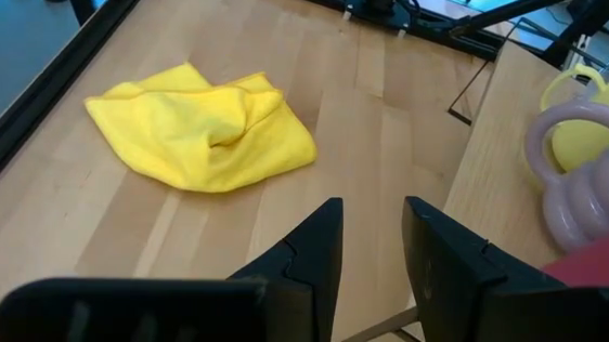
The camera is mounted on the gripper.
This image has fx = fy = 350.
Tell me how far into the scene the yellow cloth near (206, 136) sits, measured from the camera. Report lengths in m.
About 0.348 metres from the camera.
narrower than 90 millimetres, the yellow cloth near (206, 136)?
No
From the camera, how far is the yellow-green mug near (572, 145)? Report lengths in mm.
305 millimetres or so.
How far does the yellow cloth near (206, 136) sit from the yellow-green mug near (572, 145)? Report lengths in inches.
~13.4 inches
